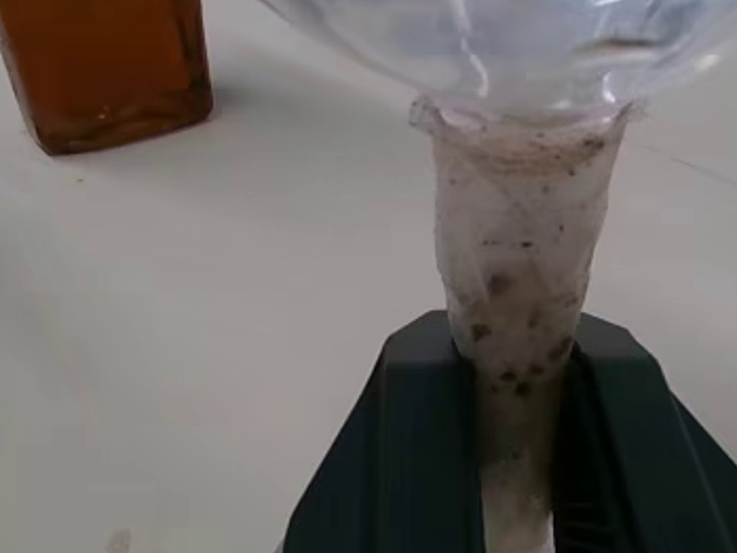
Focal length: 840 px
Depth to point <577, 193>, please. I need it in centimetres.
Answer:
About 6.6 centimetres from the camera.
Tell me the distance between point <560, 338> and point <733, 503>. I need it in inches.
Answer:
I'd say 0.8 inches.
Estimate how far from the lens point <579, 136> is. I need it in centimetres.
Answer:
Close to 6.4 centimetres.
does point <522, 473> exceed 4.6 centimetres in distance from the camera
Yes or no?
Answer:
Yes
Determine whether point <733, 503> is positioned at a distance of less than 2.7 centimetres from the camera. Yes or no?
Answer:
No
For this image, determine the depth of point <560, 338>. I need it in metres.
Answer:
About 0.073 metres.
